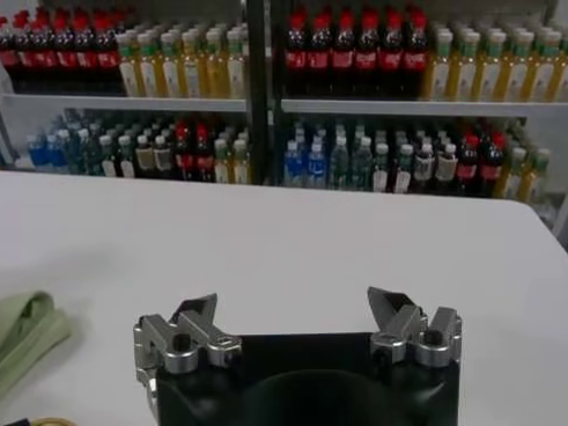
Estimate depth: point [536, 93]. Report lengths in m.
1.125
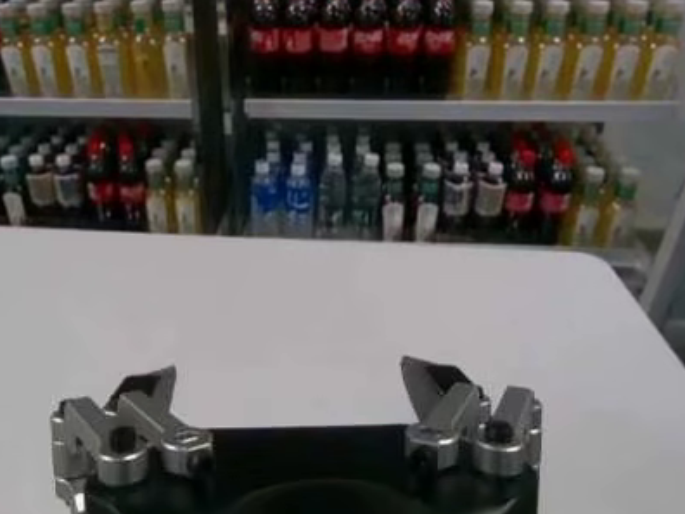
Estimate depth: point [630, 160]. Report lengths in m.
1.417
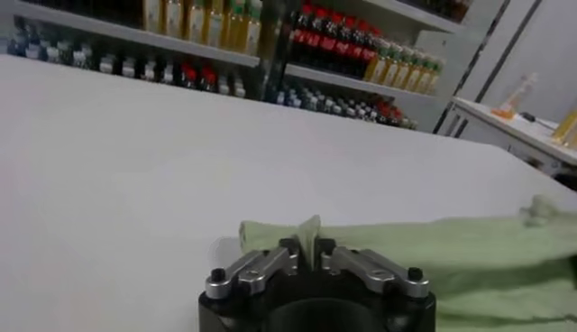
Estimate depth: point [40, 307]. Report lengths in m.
0.177
